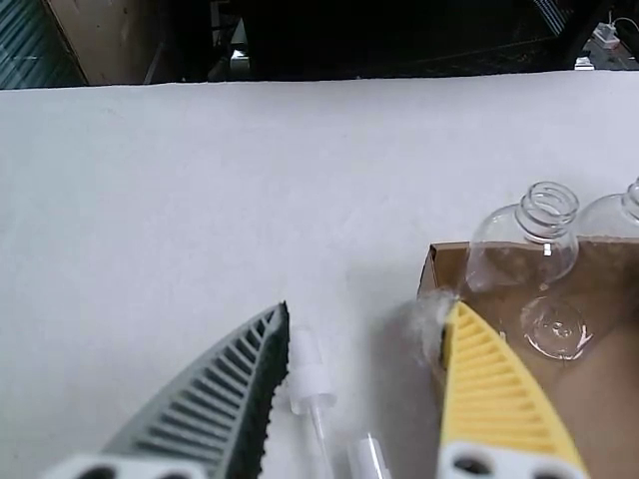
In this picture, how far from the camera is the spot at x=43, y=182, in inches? About 11.9 inches
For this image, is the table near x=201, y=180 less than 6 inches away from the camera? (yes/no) No
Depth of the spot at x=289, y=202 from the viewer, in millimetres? About 297 millimetres
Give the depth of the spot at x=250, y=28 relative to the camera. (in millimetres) About 520 millimetres
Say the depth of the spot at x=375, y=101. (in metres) About 0.354 metres
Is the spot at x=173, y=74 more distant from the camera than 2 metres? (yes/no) No
